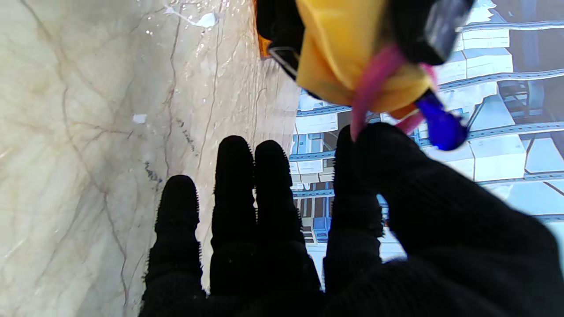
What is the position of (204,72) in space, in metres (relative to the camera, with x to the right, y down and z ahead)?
(-0.083, -0.092, 0.257)

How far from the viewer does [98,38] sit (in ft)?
0.489

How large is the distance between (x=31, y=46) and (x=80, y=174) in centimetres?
6.9

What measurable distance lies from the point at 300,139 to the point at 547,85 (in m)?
0.531

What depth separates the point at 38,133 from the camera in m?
0.120

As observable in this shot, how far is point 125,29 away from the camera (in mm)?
166

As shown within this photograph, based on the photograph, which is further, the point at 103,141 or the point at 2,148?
the point at 103,141

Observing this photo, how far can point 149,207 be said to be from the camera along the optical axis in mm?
190

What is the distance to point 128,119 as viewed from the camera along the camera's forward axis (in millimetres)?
171

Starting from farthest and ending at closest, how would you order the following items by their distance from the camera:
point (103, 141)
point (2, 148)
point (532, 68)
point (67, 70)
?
point (532, 68), point (103, 141), point (67, 70), point (2, 148)

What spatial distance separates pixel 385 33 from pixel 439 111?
0.087 feet

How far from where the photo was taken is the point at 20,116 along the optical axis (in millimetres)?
114

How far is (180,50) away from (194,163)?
0.107 metres

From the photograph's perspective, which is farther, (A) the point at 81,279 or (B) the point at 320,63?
(A) the point at 81,279

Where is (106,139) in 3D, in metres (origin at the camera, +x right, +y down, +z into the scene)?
(-0.114, -0.012, 0.155)

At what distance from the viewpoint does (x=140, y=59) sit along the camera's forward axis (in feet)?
0.589

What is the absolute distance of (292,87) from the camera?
63.5cm
